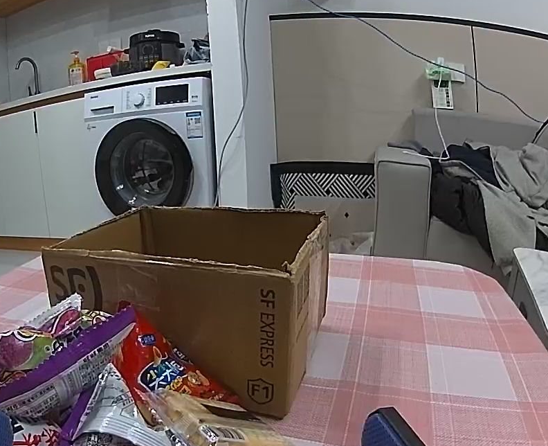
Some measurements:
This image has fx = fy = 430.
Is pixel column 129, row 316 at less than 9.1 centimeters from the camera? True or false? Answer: false
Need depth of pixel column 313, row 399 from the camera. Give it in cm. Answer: Around 28.3 centimeters.
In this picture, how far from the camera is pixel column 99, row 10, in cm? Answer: Close to 241.4 centimeters.
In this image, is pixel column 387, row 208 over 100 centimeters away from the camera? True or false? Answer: true
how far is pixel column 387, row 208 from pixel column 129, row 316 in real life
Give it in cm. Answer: It's about 134.0 centimeters.
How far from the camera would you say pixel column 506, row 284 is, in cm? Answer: Close to 133.2 centimeters.
